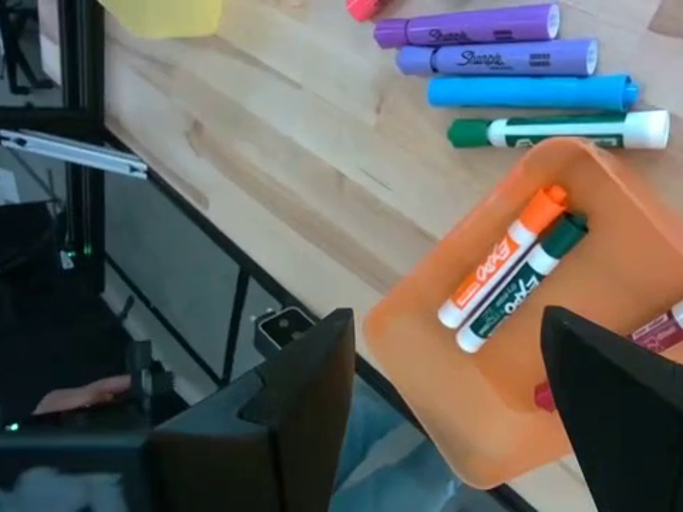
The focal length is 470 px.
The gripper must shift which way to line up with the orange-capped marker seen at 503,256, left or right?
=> right
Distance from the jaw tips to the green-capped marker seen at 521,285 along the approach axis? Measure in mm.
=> 156 mm
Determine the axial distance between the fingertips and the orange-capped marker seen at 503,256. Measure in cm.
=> 16.5 cm
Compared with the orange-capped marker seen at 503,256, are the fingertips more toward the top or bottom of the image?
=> bottom
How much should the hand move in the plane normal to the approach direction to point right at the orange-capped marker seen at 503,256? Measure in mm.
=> 43 mm to the right, then 44 mm down
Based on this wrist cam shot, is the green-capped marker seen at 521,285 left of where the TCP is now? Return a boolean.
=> false
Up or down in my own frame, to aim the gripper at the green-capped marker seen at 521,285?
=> down
